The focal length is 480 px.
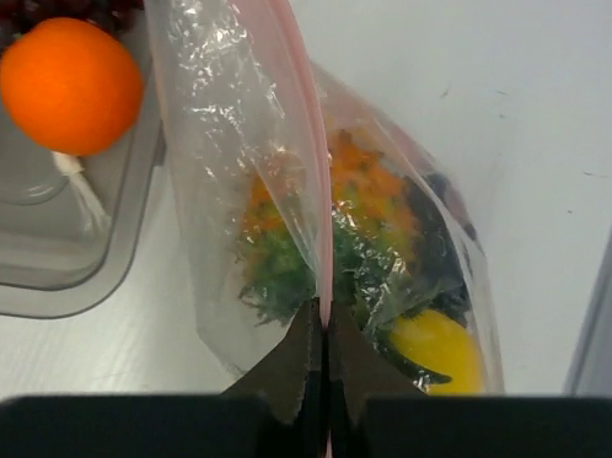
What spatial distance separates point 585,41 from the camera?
45.8 cm

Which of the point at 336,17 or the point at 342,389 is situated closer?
the point at 342,389

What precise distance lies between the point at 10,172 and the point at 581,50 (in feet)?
1.635

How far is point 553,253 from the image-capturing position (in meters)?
0.438

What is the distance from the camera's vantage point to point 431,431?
32 mm

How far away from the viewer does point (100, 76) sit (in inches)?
10.60

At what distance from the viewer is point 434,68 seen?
1.356 ft

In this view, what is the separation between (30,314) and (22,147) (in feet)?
0.445

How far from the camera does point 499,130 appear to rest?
42.8 centimetres

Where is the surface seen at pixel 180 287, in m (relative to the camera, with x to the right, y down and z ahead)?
(-0.090, 0.043, 0.350)

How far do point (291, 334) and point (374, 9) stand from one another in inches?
14.17

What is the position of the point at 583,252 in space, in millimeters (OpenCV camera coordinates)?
(267, 22, 448)

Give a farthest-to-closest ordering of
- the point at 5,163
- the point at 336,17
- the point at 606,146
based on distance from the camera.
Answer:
the point at 606,146 > the point at 336,17 > the point at 5,163

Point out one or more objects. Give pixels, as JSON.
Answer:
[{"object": "pink zipper", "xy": [323, 195]}, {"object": "bag", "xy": [221, 109]}]

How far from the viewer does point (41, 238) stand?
32.5 cm

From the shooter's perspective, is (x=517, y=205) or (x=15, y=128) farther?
(x=517, y=205)

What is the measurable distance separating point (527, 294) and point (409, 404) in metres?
0.444

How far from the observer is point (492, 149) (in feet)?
1.395
